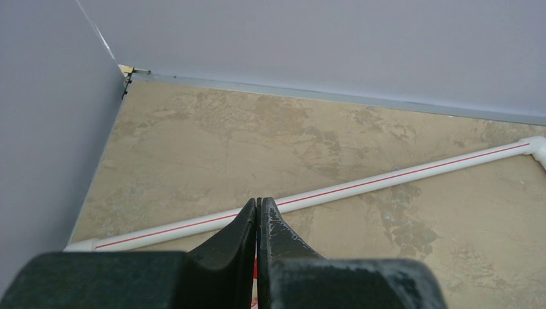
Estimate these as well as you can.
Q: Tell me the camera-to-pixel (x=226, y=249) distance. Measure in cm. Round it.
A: around 8 centimetres
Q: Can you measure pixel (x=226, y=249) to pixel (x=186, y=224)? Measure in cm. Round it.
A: around 39 centimetres
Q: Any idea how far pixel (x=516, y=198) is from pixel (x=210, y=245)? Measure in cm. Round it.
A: around 66 centimetres
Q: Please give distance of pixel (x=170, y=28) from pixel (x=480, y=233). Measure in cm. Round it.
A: around 67 centimetres
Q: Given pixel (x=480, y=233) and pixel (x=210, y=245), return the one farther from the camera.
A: pixel (x=480, y=233)
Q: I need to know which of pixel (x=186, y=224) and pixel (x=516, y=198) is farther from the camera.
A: pixel (x=516, y=198)
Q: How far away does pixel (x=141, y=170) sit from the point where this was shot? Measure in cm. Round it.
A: around 50 centimetres
